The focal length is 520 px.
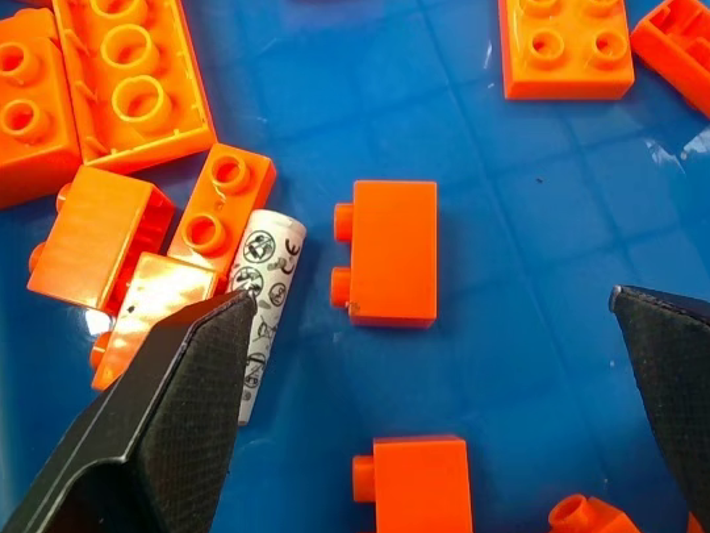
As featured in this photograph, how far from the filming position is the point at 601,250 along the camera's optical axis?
126 millimetres

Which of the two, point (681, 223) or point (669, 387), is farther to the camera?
point (681, 223)

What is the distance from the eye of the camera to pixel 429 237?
111mm

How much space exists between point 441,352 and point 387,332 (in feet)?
0.043

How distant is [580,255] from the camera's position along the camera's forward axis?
0.126 metres

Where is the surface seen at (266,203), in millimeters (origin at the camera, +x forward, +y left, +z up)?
(125, 21, 15)

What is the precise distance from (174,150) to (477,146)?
0.243ft

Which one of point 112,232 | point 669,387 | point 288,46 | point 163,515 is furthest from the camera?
point 288,46

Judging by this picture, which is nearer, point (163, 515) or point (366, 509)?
point (163, 515)

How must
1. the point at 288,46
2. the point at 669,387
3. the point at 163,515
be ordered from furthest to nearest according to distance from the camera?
the point at 288,46 → the point at 669,387 → the point at 163,515

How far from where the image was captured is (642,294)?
9.2 cm

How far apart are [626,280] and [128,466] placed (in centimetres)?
11.5

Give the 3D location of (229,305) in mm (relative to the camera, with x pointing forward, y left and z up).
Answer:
(87, 21, -7)

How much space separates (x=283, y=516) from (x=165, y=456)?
5.4cm

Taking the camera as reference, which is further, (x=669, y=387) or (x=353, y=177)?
(x=353, y=177)

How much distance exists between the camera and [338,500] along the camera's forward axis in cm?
10.8

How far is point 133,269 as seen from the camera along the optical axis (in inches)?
4.26

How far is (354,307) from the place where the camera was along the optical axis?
108 mm

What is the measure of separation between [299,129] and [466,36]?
0.053 m

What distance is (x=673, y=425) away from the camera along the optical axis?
8.1 centimetres

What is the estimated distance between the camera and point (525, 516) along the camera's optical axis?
109 millimetres

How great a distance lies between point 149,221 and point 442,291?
0.221 feet

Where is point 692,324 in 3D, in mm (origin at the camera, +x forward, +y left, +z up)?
(77, -50, -9)
